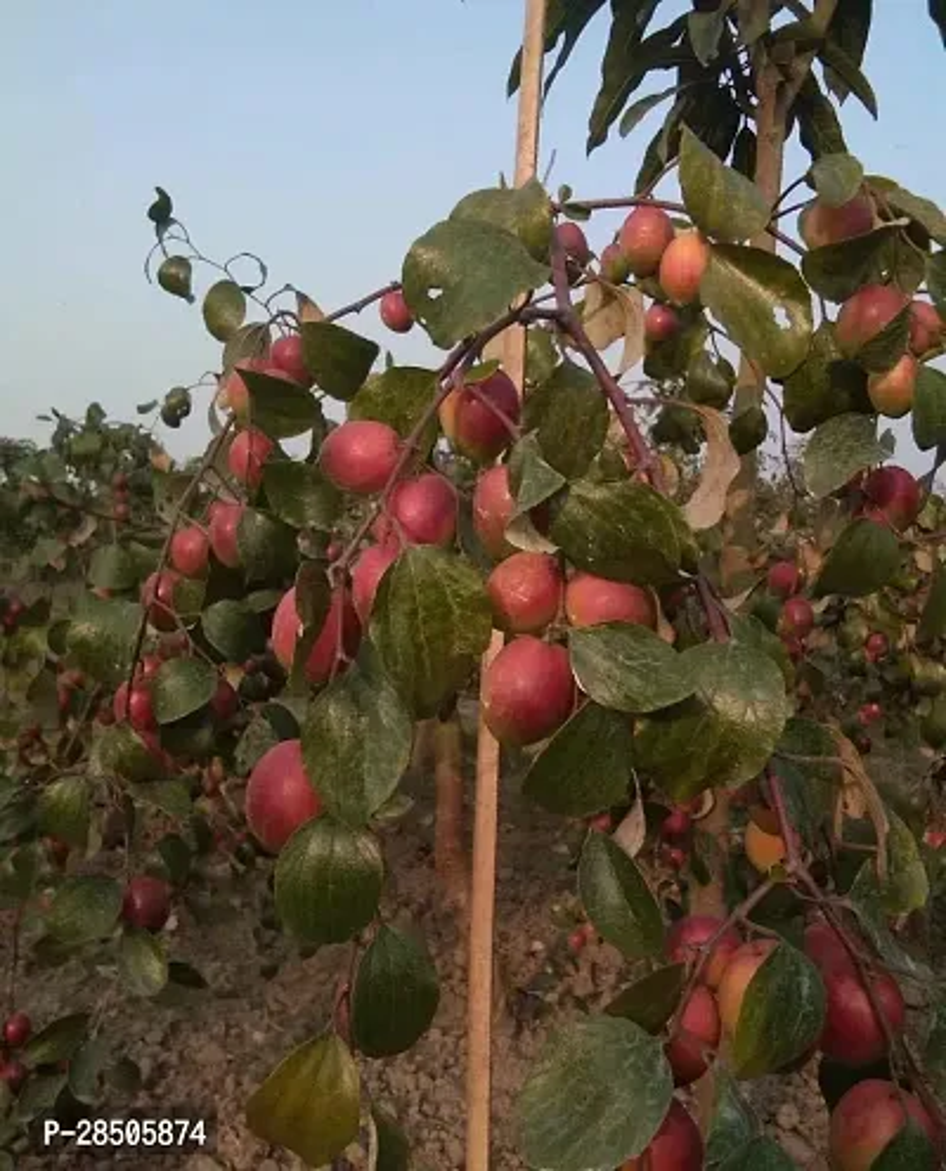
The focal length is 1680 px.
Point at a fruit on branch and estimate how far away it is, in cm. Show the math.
Pixel: (280, 796)
Opposite edges: (270, 852), (289, 741)
Apparent span = √((289 − 270)² + (852 − 741)²) = 113 px
Real span ≈ 4.0 cm
Depth = focal length × real span / apparent span = 1680 × 4.0 / 113 = 59.5 cm
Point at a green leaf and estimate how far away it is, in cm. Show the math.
Pixel: (429, 625)
Opposite edges: (424, 715), (433, 550)
Apparent span = √((433 − 424)² + (715 − 550)²) = 165 px
Real span ≈ 5.3 cm
Depth = focal length × real span / apparent span = 1680 × 5.3 / 165 = 54.0 cm
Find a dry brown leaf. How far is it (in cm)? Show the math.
Pixel: (713, 474)
Opposite edges: (703, 528), (720, 415)
Apparent span = √((720 − 703)² + (528 − 415)²) = 114 px
Real span ≈ 4.5 cm
Depth = focal length × real span / apparent span = 1680 × 4.5 / 114 = 66.3 cm
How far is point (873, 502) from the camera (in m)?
0.741
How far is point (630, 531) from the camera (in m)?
0.534
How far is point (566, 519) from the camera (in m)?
0.540
